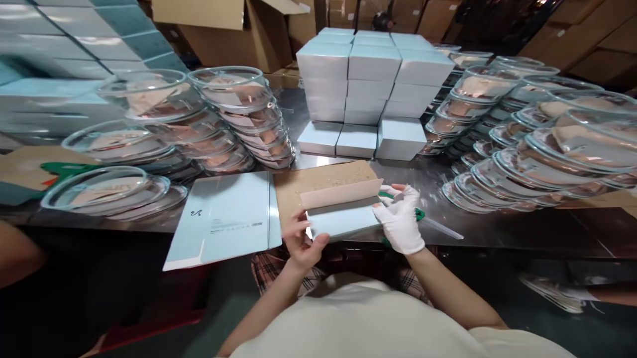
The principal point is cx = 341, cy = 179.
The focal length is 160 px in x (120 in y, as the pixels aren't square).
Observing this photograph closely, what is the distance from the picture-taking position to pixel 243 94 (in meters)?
0.32

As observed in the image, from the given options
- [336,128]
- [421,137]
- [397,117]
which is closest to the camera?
[421,137]

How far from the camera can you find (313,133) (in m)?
0.59

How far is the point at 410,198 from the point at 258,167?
1.800ft

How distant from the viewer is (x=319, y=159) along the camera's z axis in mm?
2989

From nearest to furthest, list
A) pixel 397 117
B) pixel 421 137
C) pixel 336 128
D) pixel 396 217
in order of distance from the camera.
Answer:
pixel 396 217 → pixel 421 137 → pixel 397 117 → pixel 336 128

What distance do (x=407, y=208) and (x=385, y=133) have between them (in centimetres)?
35.3

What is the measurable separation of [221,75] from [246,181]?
329mm

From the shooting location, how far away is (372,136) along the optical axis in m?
0.58

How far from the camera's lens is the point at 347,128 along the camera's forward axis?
0.62 metres

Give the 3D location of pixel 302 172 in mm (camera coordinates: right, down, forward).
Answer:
(-135, -34, 544)

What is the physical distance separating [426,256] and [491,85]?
539 mm

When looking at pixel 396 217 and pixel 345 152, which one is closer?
pixel 396 217

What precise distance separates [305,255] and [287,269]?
0.250ft

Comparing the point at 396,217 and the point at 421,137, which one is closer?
the point at 396,217

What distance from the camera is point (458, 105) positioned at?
0.44m

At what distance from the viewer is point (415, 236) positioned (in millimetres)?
243

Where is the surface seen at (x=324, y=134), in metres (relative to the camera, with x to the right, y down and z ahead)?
(-0.065, -0.223, 0.586)

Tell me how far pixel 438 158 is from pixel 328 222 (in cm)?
59.3

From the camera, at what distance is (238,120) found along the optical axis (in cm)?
36.7

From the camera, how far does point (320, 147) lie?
57.4 centimetres

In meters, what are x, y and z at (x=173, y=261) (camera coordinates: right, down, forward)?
(-0.355, 0.227, 0.333)
